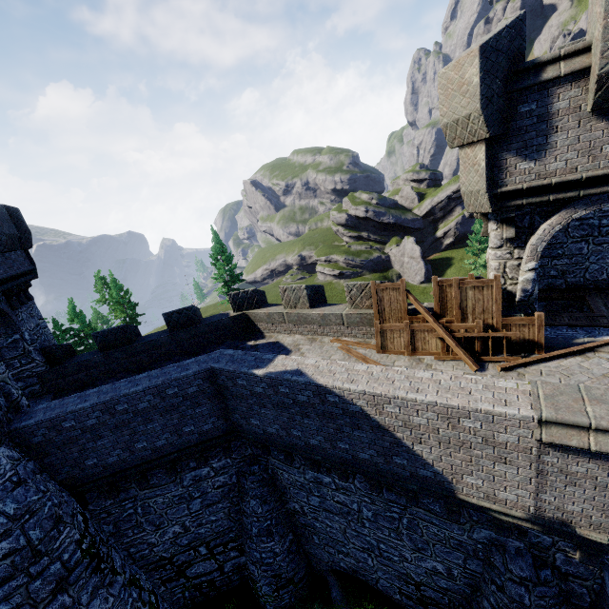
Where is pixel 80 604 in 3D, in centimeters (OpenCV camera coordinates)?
(-600, 803, 815)

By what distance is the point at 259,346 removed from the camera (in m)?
12.5

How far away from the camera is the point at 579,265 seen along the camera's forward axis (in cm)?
1093

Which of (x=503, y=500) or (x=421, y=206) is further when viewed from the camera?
(x=421, y=206)

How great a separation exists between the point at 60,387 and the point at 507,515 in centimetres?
1568

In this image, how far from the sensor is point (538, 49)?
76.2 metres

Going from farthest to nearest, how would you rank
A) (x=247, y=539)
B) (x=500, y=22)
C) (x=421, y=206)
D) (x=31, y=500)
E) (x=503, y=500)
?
(x=500, y=22)
(x=421, y=206)
(x=247, y=539)
(x=31, y=500)
(x=503, y=500)

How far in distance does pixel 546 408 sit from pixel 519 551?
4.46m

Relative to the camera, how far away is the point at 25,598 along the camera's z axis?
24.2ft

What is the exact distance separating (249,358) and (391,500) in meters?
5.78

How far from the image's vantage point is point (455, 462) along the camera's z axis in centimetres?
643

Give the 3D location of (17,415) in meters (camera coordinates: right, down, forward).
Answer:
(-8.77, 3.39, 9.31)

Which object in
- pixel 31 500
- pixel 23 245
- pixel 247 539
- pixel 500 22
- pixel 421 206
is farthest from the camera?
pixel 500 22

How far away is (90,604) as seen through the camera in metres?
8.30

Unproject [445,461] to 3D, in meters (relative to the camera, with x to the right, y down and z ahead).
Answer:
(3.03, 3.38, 6.54)

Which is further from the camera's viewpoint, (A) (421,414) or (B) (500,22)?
(B) (500,22)

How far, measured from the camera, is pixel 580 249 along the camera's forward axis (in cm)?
1075

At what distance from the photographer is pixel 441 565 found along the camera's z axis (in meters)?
8.70

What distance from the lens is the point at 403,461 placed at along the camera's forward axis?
281 inches

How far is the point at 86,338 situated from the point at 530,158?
163 feet

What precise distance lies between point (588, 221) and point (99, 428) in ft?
56.7

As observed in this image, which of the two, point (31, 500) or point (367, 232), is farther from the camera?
point (367, 232)

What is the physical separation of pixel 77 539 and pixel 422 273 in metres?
56.1
